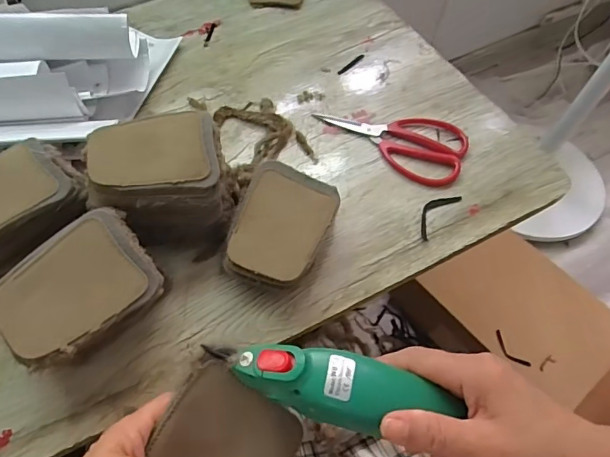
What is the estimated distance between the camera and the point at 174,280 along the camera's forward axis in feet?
1.622

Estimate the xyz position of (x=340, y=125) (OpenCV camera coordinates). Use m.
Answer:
(0.043, -0.136, 0.620)

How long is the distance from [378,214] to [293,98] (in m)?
0.213

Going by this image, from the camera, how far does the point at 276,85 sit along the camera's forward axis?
66.0 centimetres

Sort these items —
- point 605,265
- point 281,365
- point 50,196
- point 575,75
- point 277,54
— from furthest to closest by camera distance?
point 575,75, point 605,265, point 277,54, point 50,196, point 281,365

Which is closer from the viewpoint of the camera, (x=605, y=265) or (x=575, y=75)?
(x=605, y=265)

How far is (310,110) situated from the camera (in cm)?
63.7

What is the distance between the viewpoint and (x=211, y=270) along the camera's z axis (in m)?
0.500

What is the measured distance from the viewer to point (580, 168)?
1.216 meters

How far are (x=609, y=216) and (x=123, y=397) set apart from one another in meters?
1.255

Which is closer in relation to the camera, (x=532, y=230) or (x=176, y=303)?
(x=176, y=303)

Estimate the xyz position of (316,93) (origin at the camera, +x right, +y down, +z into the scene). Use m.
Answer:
(0.013, -0.190, 0.653)

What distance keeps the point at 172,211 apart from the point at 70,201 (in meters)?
0.112

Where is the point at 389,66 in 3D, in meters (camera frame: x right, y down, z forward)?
(0.119, -0.237, 0.693)

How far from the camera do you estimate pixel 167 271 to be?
1.633 feet

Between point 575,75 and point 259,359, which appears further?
point 575,75

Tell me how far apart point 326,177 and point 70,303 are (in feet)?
1.062

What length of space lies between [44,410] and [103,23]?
0.448 meters

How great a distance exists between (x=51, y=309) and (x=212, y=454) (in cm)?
18.3

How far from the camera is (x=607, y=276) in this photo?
1194 millimetres

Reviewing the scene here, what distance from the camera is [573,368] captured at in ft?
3.101

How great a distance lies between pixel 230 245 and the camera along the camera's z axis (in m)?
0.464

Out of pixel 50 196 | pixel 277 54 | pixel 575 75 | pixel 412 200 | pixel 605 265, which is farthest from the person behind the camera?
pixel 575 75
